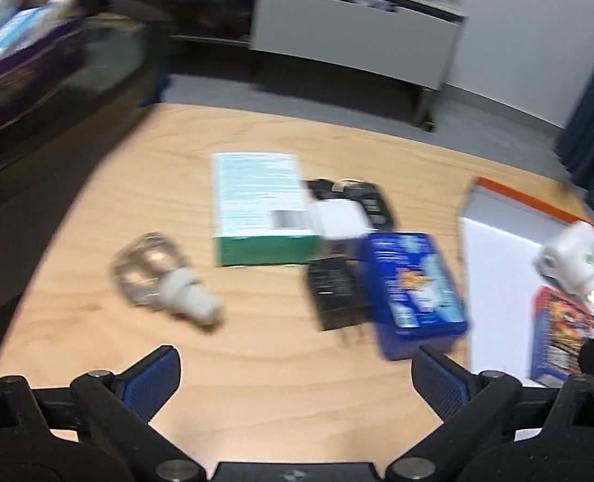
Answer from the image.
Find the distance between point (32, 224) and the camera. Use inches. Answer in a sentence. The camera is separated from point (32, 224) by 14 in.
What is the direct line distance between point (32, 224) and point (255, 323)? Use inches. Answer in a sentence. The direct distance between point (32, 224) and point (255, 323) works out to 11 in.
Of point (535, 223) and point (255, 323), which sits deeper in the scene? Answer in a sentence. When point (535, 223) and point (255, 323) are compared by camera distance, the farther is point (535, 223).
What is the depth value of point (550, 321)? Use inches. Answer in a sentence. In this image, the depth of point (550, 321) is roughly 11 in.
As seen in the photo, which lies farther from the camera: point (320, 67) or point (422, 108)? Answer in a sentence. As for point (320, 67) and point (422, 108), the farther away is point (320, 67).
Report the depth value at point (391, 361). Use inches. Answer in a sentence. The depth of point (391, 361) is 10 in.
